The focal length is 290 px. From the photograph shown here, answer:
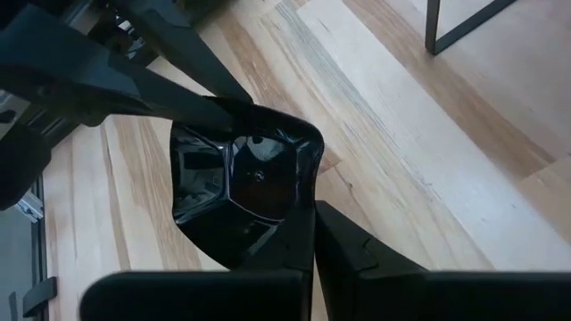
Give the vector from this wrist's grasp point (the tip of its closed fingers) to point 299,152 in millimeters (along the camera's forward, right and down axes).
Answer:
(4, -5, -22)

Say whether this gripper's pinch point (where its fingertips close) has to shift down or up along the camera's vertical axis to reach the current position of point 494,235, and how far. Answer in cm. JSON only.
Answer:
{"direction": "down", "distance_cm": 3.2}

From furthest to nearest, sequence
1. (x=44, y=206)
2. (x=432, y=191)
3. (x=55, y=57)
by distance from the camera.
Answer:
(x=44, y=206), (x=432, y=191), (x=55, y=57)

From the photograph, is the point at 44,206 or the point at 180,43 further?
the point at 44,206

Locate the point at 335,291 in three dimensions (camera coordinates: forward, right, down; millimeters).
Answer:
(77, 13, 34)

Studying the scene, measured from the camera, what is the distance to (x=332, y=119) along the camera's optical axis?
0.890 ft

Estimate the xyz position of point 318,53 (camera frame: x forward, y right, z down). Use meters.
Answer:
(0.298, 0.034, -0.110)

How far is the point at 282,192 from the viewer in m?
0.12

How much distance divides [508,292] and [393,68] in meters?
0.26

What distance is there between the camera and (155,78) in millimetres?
112

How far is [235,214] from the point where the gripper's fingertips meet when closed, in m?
0.04

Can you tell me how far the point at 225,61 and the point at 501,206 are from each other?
0.31 meters

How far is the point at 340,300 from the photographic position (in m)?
0.07

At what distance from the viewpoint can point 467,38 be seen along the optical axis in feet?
0.79

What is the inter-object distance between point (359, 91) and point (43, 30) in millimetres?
228

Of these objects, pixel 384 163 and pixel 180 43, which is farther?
pixel 384 163

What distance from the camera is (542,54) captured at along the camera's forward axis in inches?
8.43

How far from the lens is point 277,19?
337 millimetres

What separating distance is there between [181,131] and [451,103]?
208 mm

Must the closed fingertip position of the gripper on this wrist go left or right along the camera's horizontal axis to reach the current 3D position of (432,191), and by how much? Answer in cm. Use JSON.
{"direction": "right", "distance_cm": 10.1}

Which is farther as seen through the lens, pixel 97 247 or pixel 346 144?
pixel 97 247

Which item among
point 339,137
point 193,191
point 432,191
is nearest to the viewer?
point 193,191

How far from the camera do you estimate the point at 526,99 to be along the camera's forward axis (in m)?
0.21

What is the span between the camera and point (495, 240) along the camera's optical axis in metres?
0.20

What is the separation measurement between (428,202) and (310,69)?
170 mm

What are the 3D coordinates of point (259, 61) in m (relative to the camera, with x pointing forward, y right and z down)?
(0.330, -0.030, -0.114)

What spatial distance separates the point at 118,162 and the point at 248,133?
337mm
